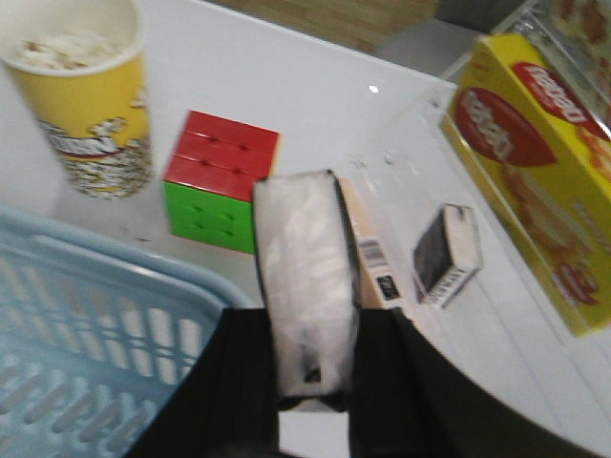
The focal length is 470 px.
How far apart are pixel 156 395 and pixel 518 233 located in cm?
30.7

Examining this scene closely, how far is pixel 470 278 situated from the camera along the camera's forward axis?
35.0 centimetres

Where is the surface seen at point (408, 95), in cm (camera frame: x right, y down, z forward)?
(14.6, -16.8, 65.0)

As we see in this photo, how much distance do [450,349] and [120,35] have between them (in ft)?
1.289

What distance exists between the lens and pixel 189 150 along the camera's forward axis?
0.416 metres

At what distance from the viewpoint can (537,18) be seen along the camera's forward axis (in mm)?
344

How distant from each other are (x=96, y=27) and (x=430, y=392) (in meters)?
0.404

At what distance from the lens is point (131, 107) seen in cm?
38.5

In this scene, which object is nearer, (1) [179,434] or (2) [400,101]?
(1) [179,434]

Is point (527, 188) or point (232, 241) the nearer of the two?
point (527, 188)

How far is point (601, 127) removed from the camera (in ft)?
0.994

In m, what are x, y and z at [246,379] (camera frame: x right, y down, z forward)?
(-0.010, 0.030, 0.088)

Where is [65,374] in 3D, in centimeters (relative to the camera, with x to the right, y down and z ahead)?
(-19.0, 12.6, 38.0)

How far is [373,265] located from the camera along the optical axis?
15.47 inches

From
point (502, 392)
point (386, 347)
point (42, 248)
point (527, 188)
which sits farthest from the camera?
point (502, 392)

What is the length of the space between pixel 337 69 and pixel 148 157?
0.311m

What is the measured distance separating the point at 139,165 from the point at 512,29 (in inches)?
13.50

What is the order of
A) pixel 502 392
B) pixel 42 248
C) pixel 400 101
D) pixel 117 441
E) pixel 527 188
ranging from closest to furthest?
pixel 42 248, pixel 527 188, pixel 117 441, pixel 502 392, pixel 400 101

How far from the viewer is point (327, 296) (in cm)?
9.8

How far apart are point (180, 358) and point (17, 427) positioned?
0.149 metres

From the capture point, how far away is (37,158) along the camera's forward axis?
48.6 cm

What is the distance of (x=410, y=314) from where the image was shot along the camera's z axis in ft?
1.228
